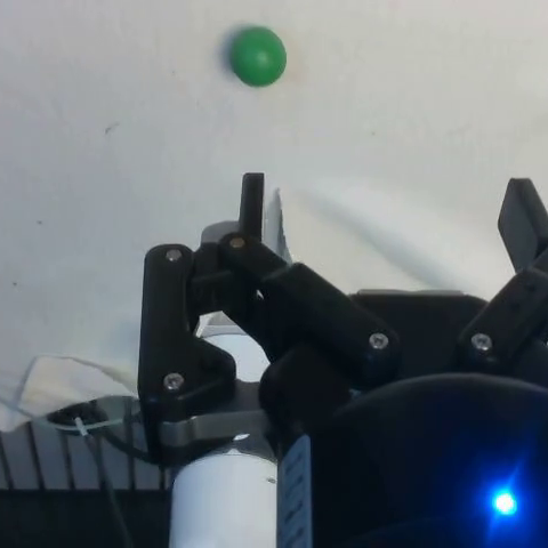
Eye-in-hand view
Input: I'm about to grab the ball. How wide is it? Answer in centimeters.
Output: The ball: about 4.2 centimetres.
